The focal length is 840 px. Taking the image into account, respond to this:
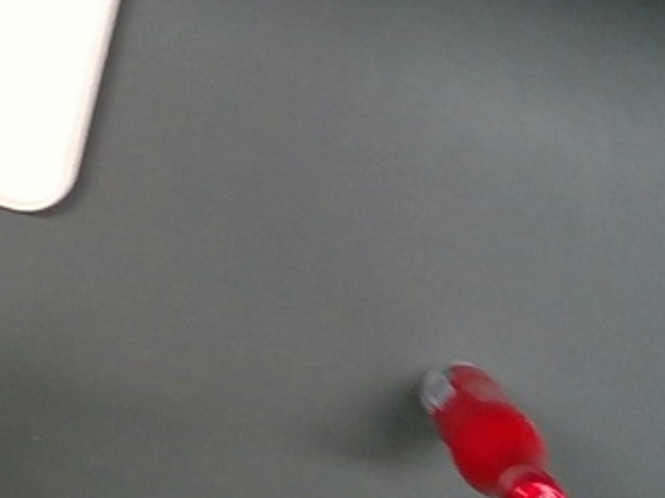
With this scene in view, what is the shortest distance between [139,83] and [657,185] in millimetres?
365

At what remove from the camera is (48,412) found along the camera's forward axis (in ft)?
1.924

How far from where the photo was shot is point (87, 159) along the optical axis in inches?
22.34

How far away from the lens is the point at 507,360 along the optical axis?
2.005 ft

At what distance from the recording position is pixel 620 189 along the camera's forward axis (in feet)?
1.981

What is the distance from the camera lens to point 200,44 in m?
0.566

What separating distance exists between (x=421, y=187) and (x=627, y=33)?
0.565 feet

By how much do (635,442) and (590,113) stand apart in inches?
9.36

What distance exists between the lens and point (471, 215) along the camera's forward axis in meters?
0.597

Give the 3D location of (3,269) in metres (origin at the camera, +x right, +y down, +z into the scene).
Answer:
(-0.234, 0.015, 0.571)

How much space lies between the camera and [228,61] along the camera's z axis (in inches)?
22.39

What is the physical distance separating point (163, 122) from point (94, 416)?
0.218 m

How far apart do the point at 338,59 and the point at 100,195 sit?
0.623ft

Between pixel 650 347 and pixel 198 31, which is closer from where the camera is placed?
pixel 198 31

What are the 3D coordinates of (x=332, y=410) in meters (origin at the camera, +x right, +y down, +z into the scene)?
(-0.001, 0.116, 0.605)

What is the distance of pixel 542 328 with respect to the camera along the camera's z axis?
2.004 ft

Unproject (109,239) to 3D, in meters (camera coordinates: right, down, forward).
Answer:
(-0.158, -0.007, 0.576)

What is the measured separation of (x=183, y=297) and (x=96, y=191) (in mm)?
96

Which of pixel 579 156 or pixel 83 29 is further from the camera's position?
pixel 579 156

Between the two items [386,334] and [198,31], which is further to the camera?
[386,334]

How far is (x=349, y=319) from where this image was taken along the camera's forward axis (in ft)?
1.961
